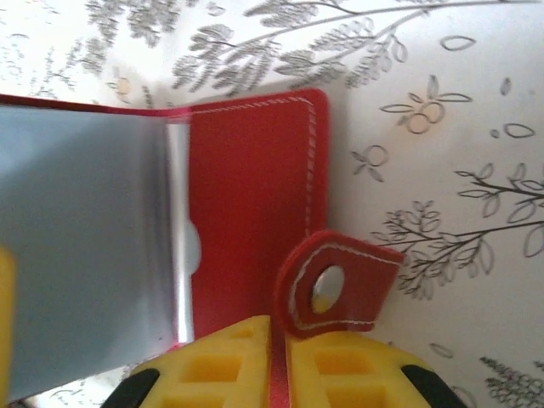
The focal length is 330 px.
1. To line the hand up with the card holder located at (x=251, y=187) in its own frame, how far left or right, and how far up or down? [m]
0.008 metres to the left / 0.031 metres up
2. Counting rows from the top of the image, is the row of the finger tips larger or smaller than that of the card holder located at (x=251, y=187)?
larger
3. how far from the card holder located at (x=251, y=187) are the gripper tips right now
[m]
0.044 metres
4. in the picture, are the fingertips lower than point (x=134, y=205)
yes
